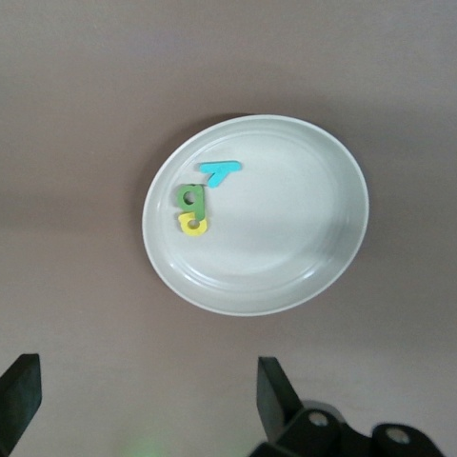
Fingers up or down in cam image for the beige plate at column 288, row 233 = up
